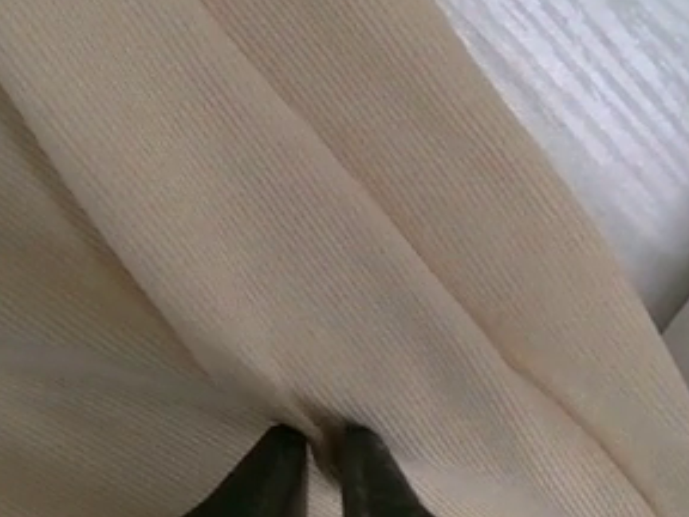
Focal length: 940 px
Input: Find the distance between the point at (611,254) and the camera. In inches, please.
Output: 5.7 inches.
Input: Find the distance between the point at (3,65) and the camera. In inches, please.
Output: 4.9 inches.
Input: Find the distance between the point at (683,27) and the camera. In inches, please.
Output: 5.8 inches.
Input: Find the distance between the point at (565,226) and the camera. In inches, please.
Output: 5.6 inches.
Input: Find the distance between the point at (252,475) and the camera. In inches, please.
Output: 4.6 inches.
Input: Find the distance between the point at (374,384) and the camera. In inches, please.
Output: 5.7 inches.
